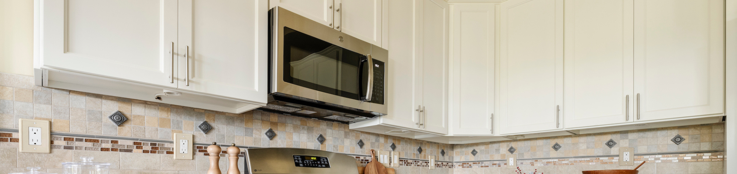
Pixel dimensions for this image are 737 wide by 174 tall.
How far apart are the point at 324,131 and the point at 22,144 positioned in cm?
130

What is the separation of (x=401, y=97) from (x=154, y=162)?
1.24 meters

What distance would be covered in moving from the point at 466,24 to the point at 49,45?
2209 mm

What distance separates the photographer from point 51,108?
1452mm

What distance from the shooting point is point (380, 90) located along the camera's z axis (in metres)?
2.18

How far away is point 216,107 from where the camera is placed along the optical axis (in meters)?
1.83

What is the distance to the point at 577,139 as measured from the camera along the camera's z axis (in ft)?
8.71

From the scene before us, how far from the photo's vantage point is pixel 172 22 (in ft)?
4.81

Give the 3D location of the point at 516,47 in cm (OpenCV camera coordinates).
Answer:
(92, -25, 269)

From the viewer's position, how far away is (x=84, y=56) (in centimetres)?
126

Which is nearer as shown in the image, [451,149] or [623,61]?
[623,61]

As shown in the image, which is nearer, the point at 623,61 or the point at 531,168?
the point at 623,61

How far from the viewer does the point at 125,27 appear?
1362 mm

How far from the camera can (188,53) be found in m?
1.49

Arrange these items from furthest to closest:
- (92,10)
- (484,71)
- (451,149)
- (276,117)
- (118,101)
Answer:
(451,149) → (484,71) → (276,117) → (118,101) → (92,10)

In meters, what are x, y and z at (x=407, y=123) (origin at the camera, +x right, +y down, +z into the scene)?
(0.21, 0.20, 2.36)

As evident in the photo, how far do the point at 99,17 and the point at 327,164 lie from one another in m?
1.18

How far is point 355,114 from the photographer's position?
7.09 ft

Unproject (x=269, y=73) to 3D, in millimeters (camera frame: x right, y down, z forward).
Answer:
(-401, -55, 1750)

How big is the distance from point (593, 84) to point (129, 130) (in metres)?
2.23

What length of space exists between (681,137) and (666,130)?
72 millimetres

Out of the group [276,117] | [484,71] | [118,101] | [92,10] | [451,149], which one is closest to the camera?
[92,10]
